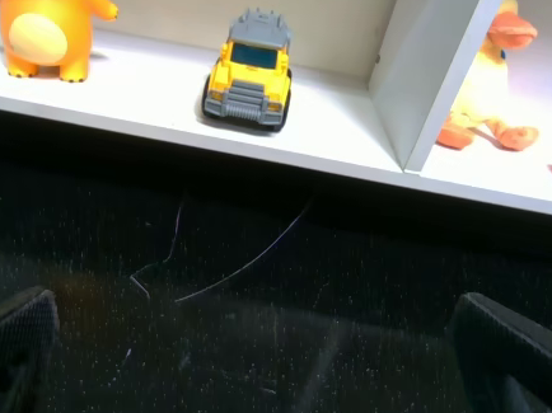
Edge to edge, the truck spans 5.2 centimeters.
The distance from the camera to the truck is 28.5 centimeters.
